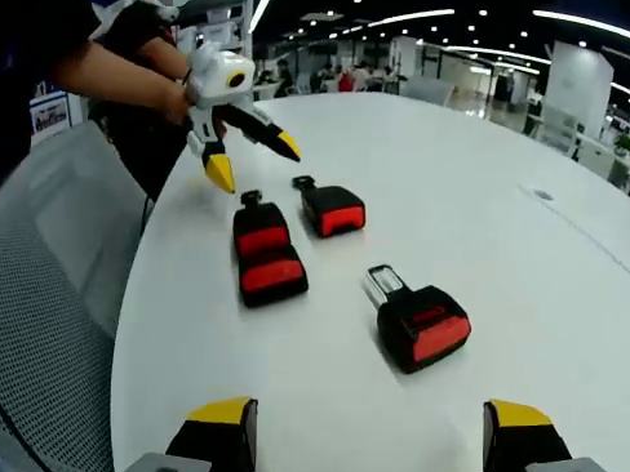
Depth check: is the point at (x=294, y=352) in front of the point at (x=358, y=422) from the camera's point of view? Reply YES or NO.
NO.

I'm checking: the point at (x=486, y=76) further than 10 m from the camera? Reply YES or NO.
NO.

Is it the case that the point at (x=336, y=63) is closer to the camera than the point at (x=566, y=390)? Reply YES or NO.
NO.

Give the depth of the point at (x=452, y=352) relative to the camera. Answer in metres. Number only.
0.15

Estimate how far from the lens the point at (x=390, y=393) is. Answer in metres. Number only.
0.14

